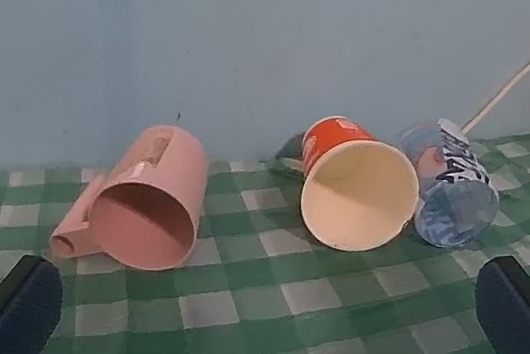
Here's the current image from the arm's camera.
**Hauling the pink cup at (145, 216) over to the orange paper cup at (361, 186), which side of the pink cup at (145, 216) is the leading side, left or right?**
right

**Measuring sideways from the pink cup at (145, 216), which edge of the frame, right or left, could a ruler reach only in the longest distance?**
right

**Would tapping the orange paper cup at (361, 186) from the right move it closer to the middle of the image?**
yes

